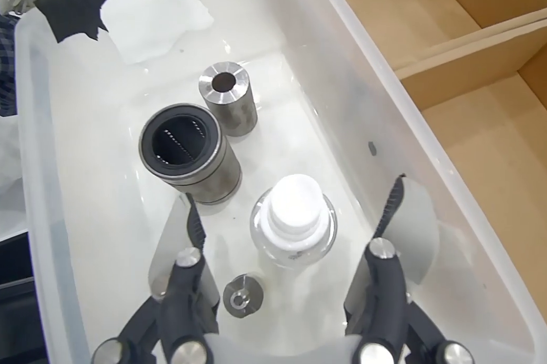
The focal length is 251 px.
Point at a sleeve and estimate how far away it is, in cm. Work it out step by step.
Position in the image: (229, 99)
Opposite edges: (214, 63), (248, 132)
Span in the image = √((248 - 214)² + (132 - 63)²) = 77 px
True span ≈ 6.0 cm
Depth = focal length × true span / span in the image = 251 × 6.0 / 77 = 19.6 cm
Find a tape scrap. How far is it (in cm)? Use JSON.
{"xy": [80, 7], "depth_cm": 15.4}
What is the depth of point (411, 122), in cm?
12.2
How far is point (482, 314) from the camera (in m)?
0.12
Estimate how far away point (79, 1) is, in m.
0.15
